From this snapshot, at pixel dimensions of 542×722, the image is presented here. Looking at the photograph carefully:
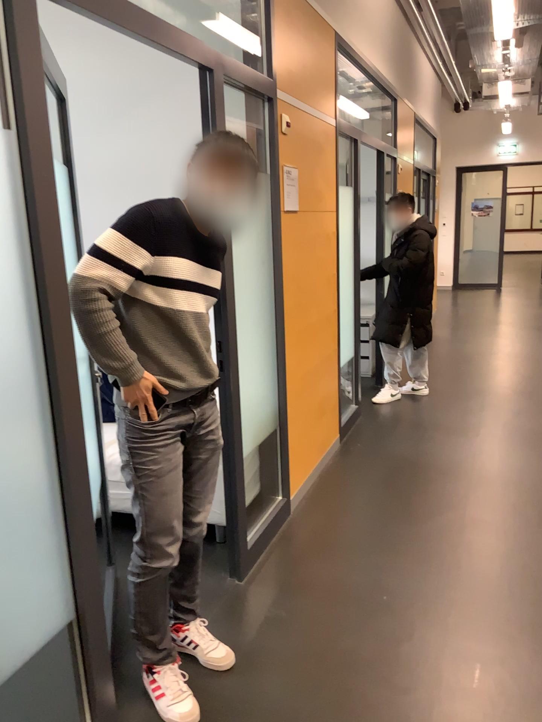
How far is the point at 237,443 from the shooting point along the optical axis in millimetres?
2498

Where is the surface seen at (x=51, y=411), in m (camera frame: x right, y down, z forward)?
(-0.54, 0.15, 1.48)

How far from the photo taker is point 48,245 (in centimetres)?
143

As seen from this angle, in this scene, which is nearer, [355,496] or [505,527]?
[505,527]

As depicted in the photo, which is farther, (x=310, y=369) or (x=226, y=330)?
(x=310, y=369)

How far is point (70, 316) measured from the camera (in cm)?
158

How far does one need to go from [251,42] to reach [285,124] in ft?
1.73

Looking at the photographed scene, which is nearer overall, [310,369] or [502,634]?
[502,634]

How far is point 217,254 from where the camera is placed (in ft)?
6.10

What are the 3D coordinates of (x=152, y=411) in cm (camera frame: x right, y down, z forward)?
(-35, 17, 178)

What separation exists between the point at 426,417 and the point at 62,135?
3.76m

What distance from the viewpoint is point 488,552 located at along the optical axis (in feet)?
8.98

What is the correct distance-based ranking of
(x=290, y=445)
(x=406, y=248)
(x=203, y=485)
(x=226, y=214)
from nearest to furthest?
(x=226, y=214), (x=203, y=485), (x=290, y=445), (x=406, y=248)

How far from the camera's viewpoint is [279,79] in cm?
284

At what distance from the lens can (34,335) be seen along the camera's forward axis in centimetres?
144

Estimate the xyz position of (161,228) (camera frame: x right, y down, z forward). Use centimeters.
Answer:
(-31, -36, 173)

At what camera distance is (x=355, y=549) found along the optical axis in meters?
2.81

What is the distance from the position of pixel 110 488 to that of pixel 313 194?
6.32 feet

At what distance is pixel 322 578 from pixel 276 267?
1.44 metres

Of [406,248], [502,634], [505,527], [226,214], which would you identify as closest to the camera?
[226,214]

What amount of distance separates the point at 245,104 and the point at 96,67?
112 cm

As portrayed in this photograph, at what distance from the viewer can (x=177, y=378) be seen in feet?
6.03

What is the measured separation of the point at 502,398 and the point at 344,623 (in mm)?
3183
